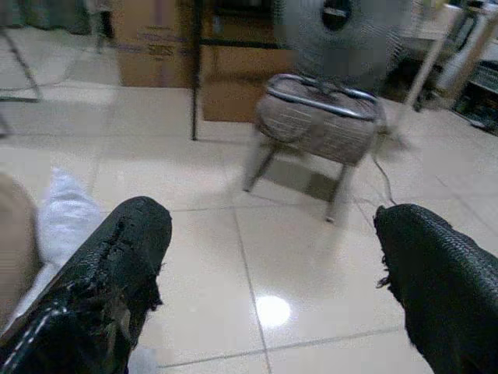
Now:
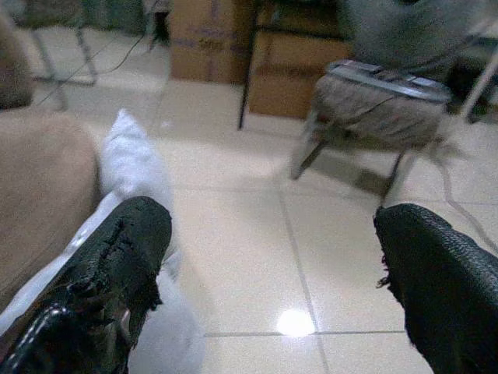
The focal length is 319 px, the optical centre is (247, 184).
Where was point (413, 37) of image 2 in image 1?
[343, 57]
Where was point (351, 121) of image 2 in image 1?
[292, 140]
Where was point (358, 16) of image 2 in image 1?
[292, 36]
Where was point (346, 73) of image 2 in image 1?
[284, 92]
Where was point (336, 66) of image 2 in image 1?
[276, 82]
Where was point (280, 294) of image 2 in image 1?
[231, 315]
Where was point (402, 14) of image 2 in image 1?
[331, 37]
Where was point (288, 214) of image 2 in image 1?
[240, 230]
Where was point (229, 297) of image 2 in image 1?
[183, 324]
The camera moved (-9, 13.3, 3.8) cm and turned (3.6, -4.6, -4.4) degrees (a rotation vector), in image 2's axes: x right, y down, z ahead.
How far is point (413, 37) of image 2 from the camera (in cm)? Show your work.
In image 1: (343, 57)
Lens distortion: small
Corrected for the turn = (343, 57) rotated by (-3.6, 4.6, 4.4) degrees = (378, 85)
Parallax in y = 85 - 37 = 48 px
Pixels from centre = 85 - 184 = -99 px
Depth = (focal length · move down - pixels from centre · move ahead) / parallax = (319 · 13.3 - (-99) · 3.8) / 48 = (4242.7 - (-376.2)) / 48 = 4618.9 / 48 = 96.2 cm
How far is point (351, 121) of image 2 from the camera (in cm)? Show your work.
In image 1: (292, 140)
Lens distortion: small
Corrected for the turn = (292, 140) rotated by (-3.6, 4.6, 4.4) degrees = (321, 164)
Parallax in y = 164 - 121 = 43 px
Pixels from centre = 164 - 184 = -20 px
Depth = (focal length · move down - pixels from centre · move ahead) / parallax = (319 · 13.3 - (-20) · 3.8) / 43 = (4242.7 - (-76)) / 43 = 4318.7 / 43 = 100.4 cm
